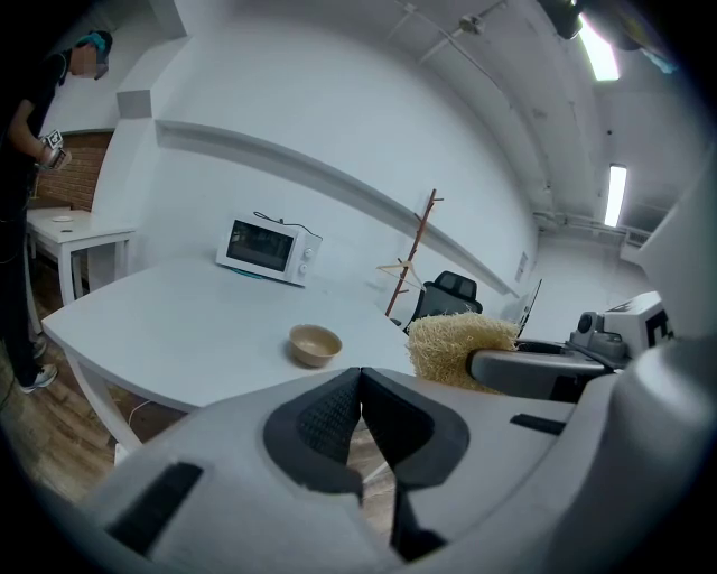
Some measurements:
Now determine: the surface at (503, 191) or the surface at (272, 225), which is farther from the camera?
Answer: the surface at (503, 191)
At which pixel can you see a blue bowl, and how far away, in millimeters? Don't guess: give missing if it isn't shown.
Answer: missing
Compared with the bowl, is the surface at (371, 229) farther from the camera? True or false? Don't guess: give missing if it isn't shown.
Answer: true
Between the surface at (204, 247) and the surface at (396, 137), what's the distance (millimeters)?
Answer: 1527mm
